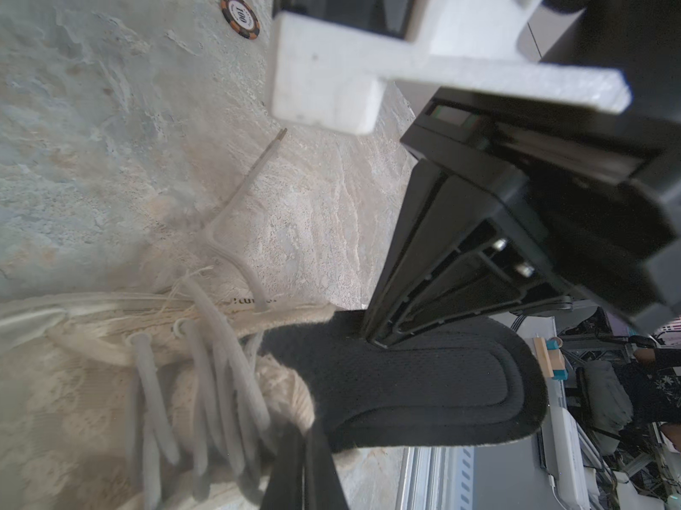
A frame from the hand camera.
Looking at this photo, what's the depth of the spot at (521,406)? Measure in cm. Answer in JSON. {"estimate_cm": 15.1}
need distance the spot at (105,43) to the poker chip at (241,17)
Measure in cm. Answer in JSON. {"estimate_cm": 13.9}
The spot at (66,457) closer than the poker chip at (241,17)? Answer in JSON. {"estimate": true}
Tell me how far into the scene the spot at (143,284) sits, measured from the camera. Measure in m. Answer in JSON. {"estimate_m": 0.146}
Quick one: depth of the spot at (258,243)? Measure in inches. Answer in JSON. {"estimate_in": 8.3}
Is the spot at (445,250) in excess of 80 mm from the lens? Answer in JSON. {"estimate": true}
